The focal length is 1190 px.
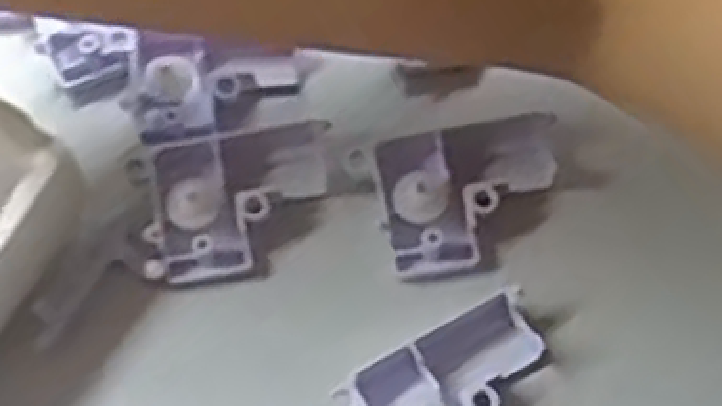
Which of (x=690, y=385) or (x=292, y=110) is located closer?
(x=690, y=385)

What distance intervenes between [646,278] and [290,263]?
0.293 ft

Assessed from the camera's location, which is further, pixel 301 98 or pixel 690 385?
pixel 301 98

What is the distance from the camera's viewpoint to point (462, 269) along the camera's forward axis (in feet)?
0.987

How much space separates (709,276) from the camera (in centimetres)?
29.8

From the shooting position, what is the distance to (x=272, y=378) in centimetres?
29.4

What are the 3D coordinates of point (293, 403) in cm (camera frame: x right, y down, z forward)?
(-1.7, 5.0, 29.1)

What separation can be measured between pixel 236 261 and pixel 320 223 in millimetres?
24

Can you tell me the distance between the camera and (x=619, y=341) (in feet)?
0.968

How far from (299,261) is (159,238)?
0.120 ft

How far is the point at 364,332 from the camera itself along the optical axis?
299mm

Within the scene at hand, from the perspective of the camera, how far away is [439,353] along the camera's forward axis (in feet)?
0.966

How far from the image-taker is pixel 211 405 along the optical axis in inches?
11.44

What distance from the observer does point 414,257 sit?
0.299m

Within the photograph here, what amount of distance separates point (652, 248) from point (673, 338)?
0.023 metres

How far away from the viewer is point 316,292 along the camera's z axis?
0.304m

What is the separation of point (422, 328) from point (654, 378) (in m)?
0.057

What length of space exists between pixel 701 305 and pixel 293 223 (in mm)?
103

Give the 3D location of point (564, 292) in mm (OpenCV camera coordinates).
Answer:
(51, 22, 301)

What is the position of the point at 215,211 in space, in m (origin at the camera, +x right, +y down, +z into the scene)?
(-0.037, 0.002, 0.298)
